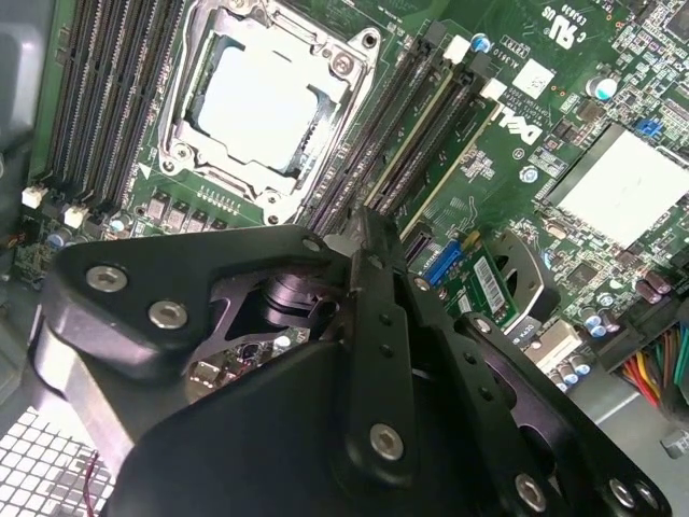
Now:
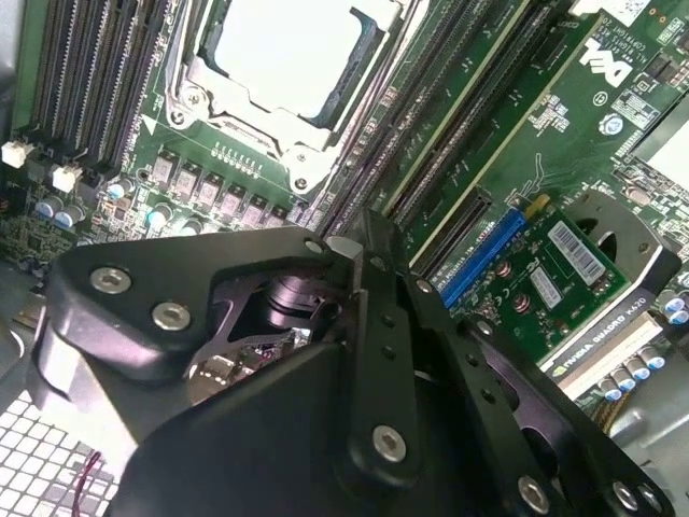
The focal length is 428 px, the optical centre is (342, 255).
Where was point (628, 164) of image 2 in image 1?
[546, 205]
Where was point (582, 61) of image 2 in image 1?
[501, 124]
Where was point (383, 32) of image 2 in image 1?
[335, 103]
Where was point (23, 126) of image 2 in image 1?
[39, 173]
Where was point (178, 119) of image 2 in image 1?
[169, 166]
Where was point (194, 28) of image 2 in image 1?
[182, 96]
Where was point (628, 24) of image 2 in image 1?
[535, 97]
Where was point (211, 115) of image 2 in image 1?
[196, 165]
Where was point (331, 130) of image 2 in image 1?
[296, 178]
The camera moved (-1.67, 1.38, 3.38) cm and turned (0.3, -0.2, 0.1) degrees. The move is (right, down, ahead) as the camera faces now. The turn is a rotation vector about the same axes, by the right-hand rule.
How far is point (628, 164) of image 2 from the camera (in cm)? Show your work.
Same point in image 1: (546, 205)
Lens distortion: small
With the camera's turn undone = (546, 205) rotated by (-0.3, 0.2, -0.1) degrees = (548, 207)
Shift in x = 548 - 628 = -80 px
Pixels from centre = 548 - 342 = 206 px
Depth = (focal length · move right - pixels from centre · move ahead) / shift = (428 · (-1.67) - 206 · 3.38) / (-80) = (-714.76 - 696.28) / (-80) = -1411.04 / (-80) = 17.6 cm
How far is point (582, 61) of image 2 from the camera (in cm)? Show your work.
Same point in image 1: (501, 124)
Lens distortion: small
With the camera's turn undone = (501, 124) rotated by (-0.3, 0.2, -0.1) degrees = (502, 126)
Shift in x = 502 - 582 = -80 px
Pixels from centre = 502 - 342 = 160 px
Depth = (focal length · move right - pixels from centre · move ahead) / shift = (428 · (-1.67) - 160 · 3.38) / (-80) = (-714.76 - 540.8) / (-80) = -1255.56 / (-80) = 15.7 cm
